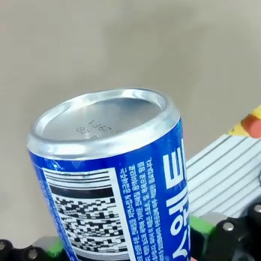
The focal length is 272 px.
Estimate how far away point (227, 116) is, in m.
0.41
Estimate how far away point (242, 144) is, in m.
0.59
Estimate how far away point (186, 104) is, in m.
0.41
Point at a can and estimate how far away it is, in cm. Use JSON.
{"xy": [112, 177], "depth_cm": 7.6}
